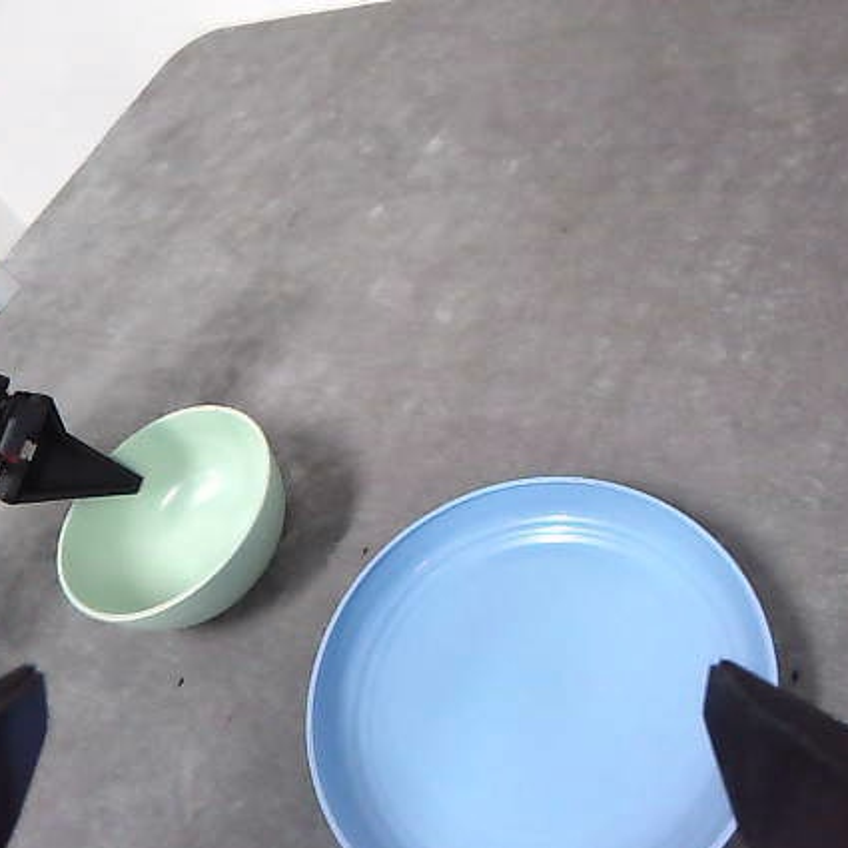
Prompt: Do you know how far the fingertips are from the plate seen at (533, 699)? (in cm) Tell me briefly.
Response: Distance is 28.5 centimeters.

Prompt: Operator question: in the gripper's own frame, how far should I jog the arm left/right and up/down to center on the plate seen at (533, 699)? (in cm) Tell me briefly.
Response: It's 6.9 centimeters to the right and 16.0 centimeters down.

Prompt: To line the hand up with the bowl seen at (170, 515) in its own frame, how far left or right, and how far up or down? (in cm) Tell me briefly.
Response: Go 12.4 centimeters to the left and 14.8 centimeters down.

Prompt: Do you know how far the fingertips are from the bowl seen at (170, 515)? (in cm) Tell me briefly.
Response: Distance is 44.0 centimeters.

